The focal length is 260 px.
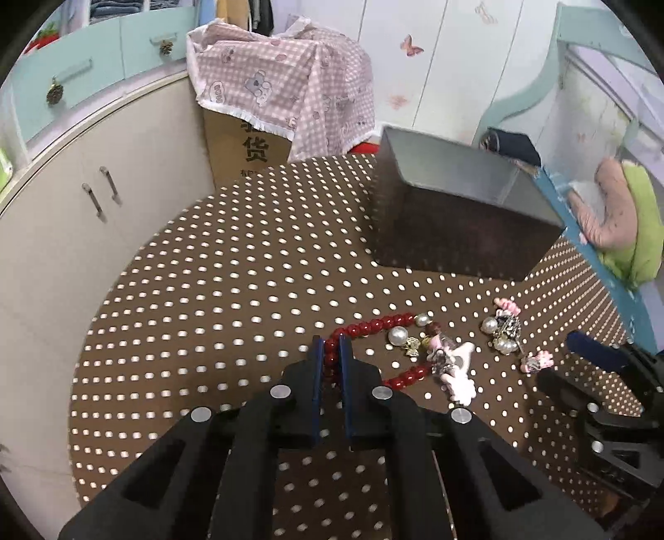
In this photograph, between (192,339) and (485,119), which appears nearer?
(192,339)

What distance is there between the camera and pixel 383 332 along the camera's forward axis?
0.485 feet

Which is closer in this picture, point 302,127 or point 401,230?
point 401,230

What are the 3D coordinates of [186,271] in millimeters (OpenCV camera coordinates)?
(-104, -5, 161)

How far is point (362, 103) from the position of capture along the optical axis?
999 millimetres

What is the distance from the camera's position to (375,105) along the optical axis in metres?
1.21

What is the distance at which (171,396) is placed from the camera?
0.11 m

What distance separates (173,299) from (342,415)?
0.415 ft

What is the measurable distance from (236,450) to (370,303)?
0.12m

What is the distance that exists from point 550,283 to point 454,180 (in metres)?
0.17

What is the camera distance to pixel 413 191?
5.03 inches

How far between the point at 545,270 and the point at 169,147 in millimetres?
970

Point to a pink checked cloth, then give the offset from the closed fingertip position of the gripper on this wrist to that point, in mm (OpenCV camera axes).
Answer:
(281, 92), offset (-147, -564, 448)

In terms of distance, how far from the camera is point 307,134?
0.65m

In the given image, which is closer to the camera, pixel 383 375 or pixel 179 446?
pixel 179 446

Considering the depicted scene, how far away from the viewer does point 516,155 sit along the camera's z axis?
971 millimetres

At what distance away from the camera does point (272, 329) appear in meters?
0.14

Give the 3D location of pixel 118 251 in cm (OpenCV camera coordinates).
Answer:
(-61.6, -7.6, 54.1)

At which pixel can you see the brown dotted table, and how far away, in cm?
[228,291], 15.4 cm

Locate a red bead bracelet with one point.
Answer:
(373,324)
